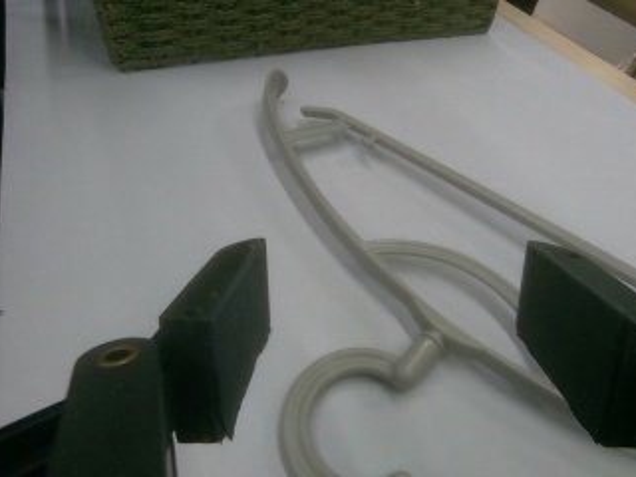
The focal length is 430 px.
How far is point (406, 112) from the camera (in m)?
0.348
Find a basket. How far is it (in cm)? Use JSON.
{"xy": [161, 32], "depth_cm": 33.6}
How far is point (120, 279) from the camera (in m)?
0.215
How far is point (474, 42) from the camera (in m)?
0.456
